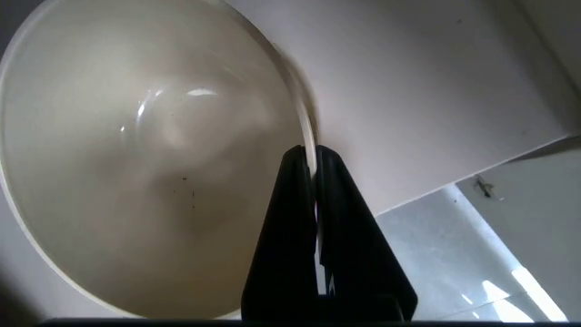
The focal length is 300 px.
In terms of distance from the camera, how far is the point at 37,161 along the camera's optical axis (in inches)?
6.69

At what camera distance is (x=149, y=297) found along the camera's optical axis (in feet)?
0.55

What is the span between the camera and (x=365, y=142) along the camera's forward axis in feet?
0.68

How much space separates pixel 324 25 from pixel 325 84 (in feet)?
0.15

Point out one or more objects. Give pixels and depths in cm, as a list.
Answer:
- shelf (435, 90): 19.6 cm
- bowl (155, 155): 20.0 cm

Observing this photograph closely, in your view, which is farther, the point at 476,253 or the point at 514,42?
the point at 476,253

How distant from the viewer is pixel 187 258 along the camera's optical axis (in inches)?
7.32

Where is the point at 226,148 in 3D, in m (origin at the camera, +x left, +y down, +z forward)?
(0.042, -0.010, 0.197)

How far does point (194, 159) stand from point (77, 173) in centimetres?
7.0

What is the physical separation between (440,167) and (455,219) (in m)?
0.40

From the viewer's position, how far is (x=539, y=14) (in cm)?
15.6

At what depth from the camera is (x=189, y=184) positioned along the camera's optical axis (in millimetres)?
201

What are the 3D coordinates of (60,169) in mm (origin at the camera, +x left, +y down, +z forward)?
(139, 4, 178)

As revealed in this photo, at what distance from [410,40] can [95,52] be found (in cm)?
19.7

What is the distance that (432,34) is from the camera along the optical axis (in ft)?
0.66

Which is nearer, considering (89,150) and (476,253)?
(89,150)

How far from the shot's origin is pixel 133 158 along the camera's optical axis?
7.79 inches
